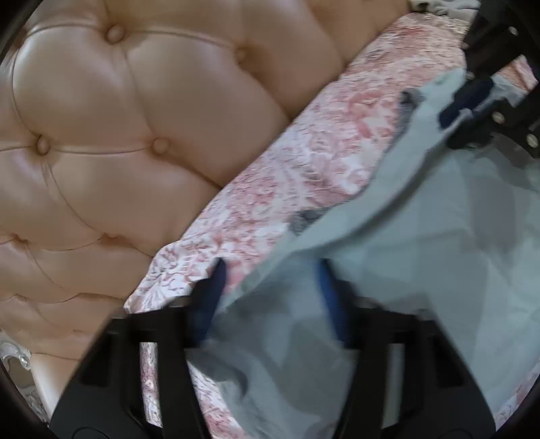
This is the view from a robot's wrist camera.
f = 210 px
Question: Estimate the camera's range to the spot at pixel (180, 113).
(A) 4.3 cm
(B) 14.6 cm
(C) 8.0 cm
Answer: B

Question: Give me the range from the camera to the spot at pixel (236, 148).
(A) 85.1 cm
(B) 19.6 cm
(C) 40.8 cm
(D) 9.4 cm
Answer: B

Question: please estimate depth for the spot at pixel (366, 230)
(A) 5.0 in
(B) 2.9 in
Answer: A

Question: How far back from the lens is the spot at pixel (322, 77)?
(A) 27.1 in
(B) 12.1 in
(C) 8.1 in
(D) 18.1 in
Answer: C

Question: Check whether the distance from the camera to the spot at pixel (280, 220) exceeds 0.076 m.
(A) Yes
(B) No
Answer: A

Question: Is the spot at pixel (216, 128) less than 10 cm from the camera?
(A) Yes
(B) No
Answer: B

